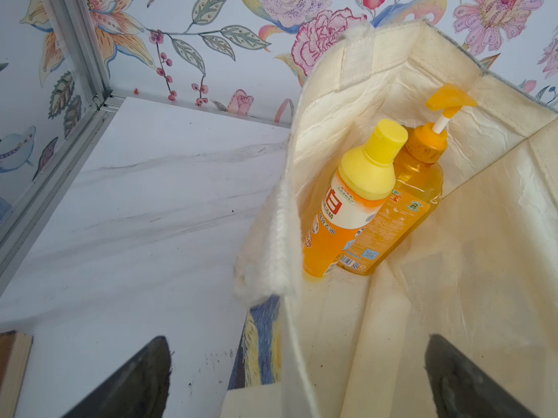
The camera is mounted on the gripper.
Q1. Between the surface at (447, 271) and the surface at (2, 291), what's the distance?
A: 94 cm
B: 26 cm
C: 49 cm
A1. C

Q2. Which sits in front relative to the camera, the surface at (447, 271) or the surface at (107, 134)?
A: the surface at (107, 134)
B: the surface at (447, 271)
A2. B

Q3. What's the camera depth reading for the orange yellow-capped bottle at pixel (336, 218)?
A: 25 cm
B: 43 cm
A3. A

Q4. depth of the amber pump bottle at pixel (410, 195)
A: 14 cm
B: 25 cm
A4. B

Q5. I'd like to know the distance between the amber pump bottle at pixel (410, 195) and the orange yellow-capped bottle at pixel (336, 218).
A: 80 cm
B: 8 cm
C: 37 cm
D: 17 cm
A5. B

